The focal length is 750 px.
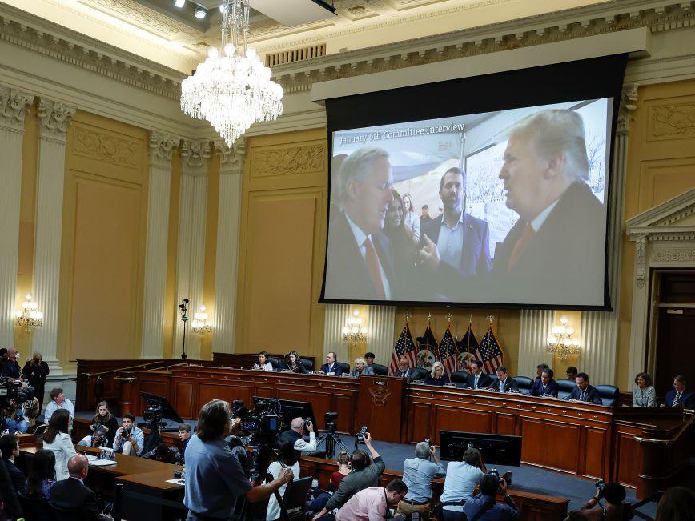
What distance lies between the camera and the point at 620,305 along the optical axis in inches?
497

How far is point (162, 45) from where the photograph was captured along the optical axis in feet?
57.6

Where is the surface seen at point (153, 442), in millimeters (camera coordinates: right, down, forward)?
(-2261, 2117, 8782)

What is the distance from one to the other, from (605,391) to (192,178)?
11089mm

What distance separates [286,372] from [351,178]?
4.61 m

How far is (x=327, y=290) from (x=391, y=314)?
1.56 meters

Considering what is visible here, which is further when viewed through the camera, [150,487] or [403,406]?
[403,406]

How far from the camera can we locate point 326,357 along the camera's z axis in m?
15.9

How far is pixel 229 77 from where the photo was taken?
10532 millimetres

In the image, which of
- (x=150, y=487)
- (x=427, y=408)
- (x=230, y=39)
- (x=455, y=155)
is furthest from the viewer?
(x=230, y=39)

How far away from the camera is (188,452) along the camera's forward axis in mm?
3926

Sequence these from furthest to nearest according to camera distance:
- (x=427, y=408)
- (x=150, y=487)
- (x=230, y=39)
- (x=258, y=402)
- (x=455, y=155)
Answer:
(x=230, y=39), (x=455, y=155), (x=427, y=408), (x=258, y=402), (x=150, y=487)

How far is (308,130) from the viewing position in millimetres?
16826

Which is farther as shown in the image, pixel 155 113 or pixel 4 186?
pixel 155 113

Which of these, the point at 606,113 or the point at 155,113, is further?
the point at 155,113

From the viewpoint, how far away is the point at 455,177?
14.3 metres

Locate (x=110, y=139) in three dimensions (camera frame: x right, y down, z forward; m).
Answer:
(-5.20, -2.66, 16.57)

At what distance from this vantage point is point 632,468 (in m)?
9.08

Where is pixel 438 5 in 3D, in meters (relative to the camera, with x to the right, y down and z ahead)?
(1.85, -5.19, 15.23)

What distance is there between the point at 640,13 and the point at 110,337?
12.3 metres

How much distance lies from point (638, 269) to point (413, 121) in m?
5.24

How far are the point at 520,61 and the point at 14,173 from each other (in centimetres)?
983

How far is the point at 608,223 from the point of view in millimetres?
12464
